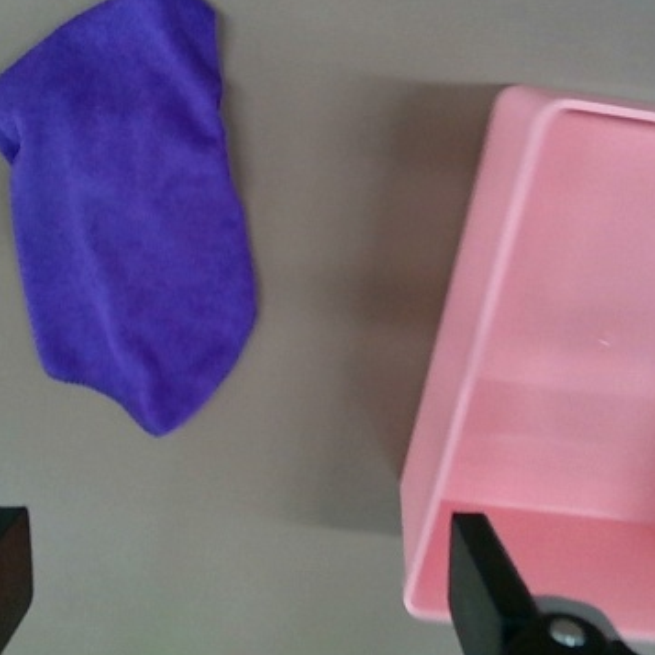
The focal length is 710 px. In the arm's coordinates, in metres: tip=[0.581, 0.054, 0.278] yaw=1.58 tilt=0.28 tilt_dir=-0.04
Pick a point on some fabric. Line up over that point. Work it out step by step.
Fabric: pixel (103, 125)
Where the gripper would land: (277, 185)
Error right in the image ≈ -0.096 m
Error up in the image ≈ 0.040 m
Image right, in the arm's axes = (cos(yaw), sin(yaw)) = (cos(1.58), sin(1.58)) = (-0.009, 1.000)
Image up, in the arm's axes = (-sin(yaw), cos(yaw)) = (-1.000, -0.009)
Move = error right × image right + error up × image up = -0.096 × (-0.009, 1.000) + 0.040 × (-1.000, -0.009) = (-0.039, -0.096) m
Goal = tip + move = (0.581, 0.054) + (-0.039, -0.096) = (0.542, -0.042) m
Length of the move = √((-0.039)² + (-0.096)²) = 0.104 m
Lined up already (within 0.02 m)? 0.104 ≥ 0.02, so no
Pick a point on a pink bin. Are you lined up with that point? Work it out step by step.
Pink bin: pixel (650, 400)
Where the gripper would land: (277, 185)
Error right in the image ≈ 0.254 m
Error up in the image ≈ -0.155 m
Image right, in the arm's axes = (cos(yaw), sin(yaw)) = (cos(1.58), sin(1.58)) = (-0.009, 1.000)
Image up, in the arm's axes = (-sin(yaw), cos(yaw)) = (-1.000, -0.009)
Move = error right × image right + error up × image up = 0.254 × (-0.009, 1.000) + (-0.155) × (-1.000, -0.009) = (0.153, 0.255) m
Goal = tip + move = (0.581, 0.054) + (0.153, 0.255) = (0.734, 0.309) m
Length of the move = √(0.153² + 0.255²) = 0.297 m
Lined up (within 0.02 m)? 0.297 ≥ 0.02, so no
